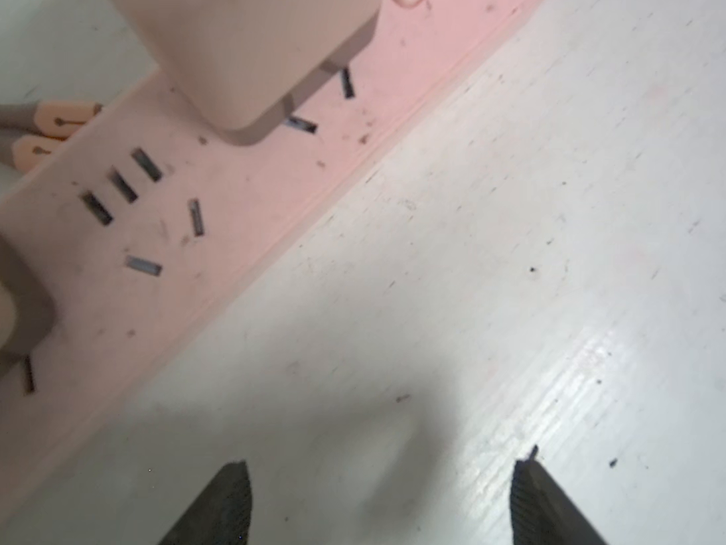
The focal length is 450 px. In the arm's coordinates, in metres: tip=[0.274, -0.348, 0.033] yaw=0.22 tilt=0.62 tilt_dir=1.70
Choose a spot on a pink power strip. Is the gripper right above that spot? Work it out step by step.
Pink power strip: at (237, 226)
Where the gripper would land: (380, 450)
Gap right in the image ≈ -0.032 m
Gap up in the image ≈ 0.051 m
Image right, in the arm's axes = (cos(yaw), sin(yaw)) = (cos(0.22), sin(0.22)) = (0.976, 0.218)
Image up, in the arm's axes = (-sin(yaw), cos(yaw)) = (-0.218, 0.976)
Move = gap right × image right + gap up × image up = -0.032 × (0.976, 0.218) + 0.051 × (-0.218, 0.976) = (-0.042, 0.043) m
Target = tip + move = (0.274, -0.348) + (-0.042, 0.043) = (0.232, -0.305) m
Length of the move = √((-0.042)² + 0.043²) = 0.060 m
Lined up (within 0.02 m)? 0.060 ≥ 0.02, so no
